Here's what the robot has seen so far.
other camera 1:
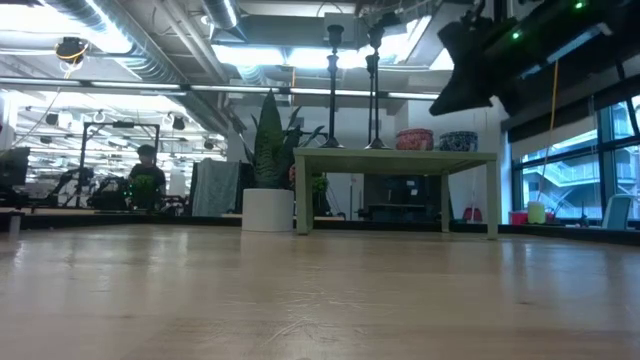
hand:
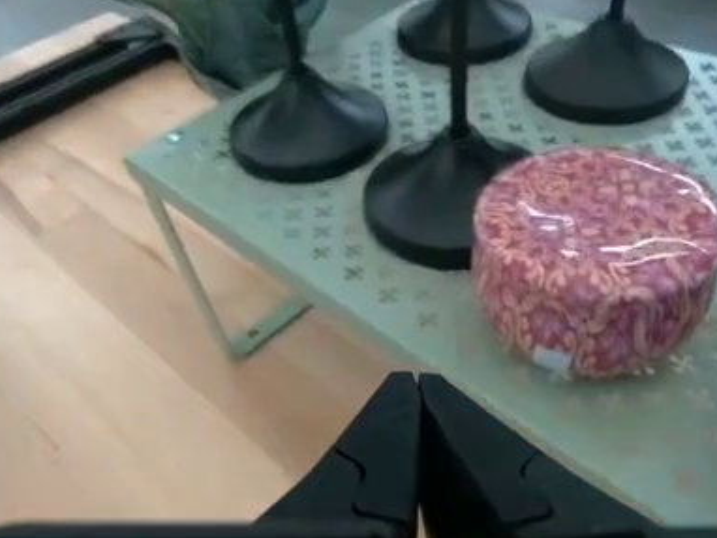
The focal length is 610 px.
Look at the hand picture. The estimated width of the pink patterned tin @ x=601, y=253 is 2.3 inches.
